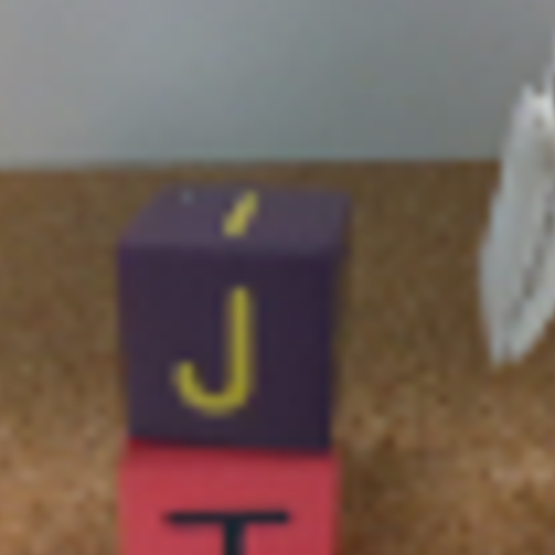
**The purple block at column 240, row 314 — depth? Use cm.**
The camera is 17.0 centimetres from the purple block at column 240, row 314.

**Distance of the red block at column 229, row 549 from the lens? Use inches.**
Looks like 7.2 inches.

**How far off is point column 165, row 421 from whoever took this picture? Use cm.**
I'd estimate 18.0 centimetres.

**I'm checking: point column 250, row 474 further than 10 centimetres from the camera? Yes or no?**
yes

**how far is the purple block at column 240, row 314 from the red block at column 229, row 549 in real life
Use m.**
That's roughly 0.041 metres.

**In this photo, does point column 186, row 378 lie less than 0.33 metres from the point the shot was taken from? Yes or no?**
yes

